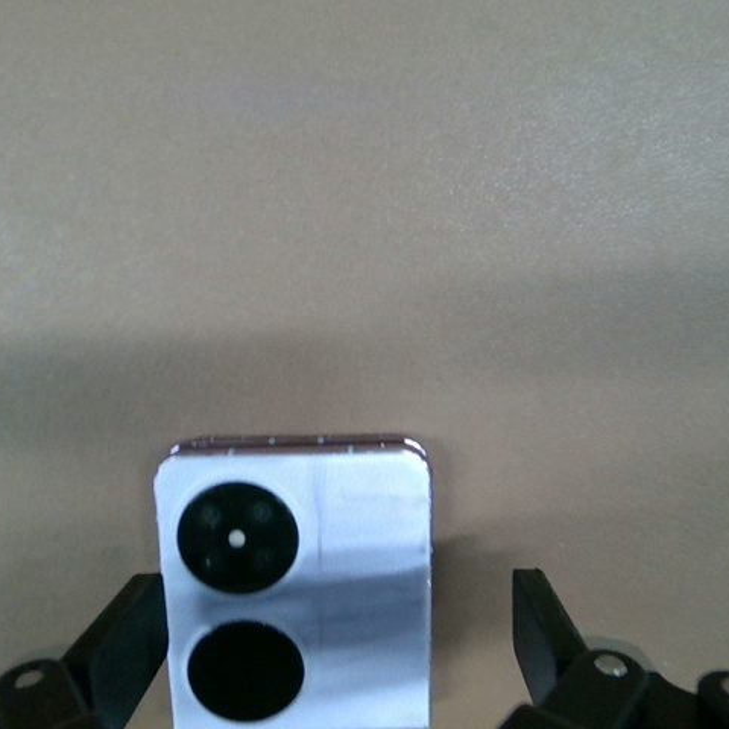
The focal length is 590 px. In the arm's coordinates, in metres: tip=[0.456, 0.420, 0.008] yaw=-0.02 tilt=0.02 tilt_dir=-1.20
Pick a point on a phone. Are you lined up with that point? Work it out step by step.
Phone: pixel (295, 539)
Going straight down, the gripper lands at: (340, 580)
Offset right in the image ≈ -0.010 m
Offset up in the image ≈ 0.016 m
Image right, in the arm's axes = (cos(yaw), sin(yaw)) = (cos(-0.02), sin(-0.02)) = (1.000, -0.020)
Image up, in the arm's axes = (-sin(yaw), cos(yaw)) = (0.020, 1.000)
Move = offset right × image right + offset up × image up = -0.010 × (1.000, -0.020) + 0.016 × (0.020, 1.000) = (-0.010, 0.016) m
New position = tip + move = (0.456, 0.420) + (-0.010, 0.016) = (0.446, 0.436) m
Distance to move = √((-0.010)² + 0.016²) = 0.019 m
Lined up (within 0.02 m)? 0.019 < 0.02, so yes
